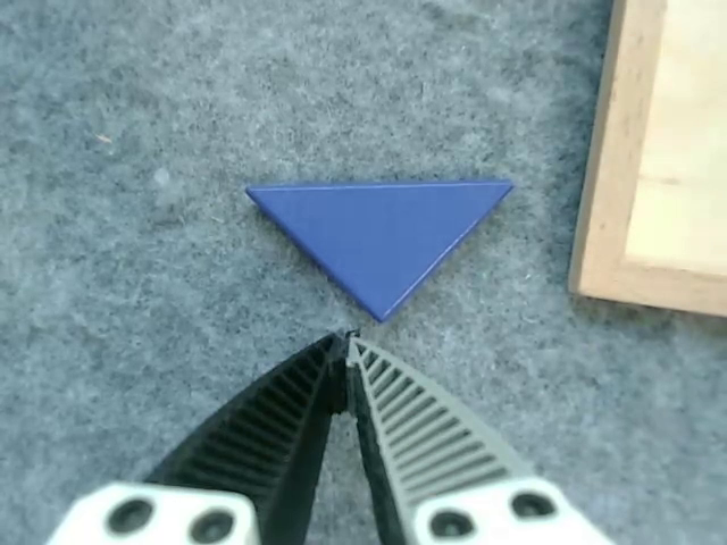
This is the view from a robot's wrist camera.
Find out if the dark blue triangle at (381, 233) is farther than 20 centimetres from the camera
no
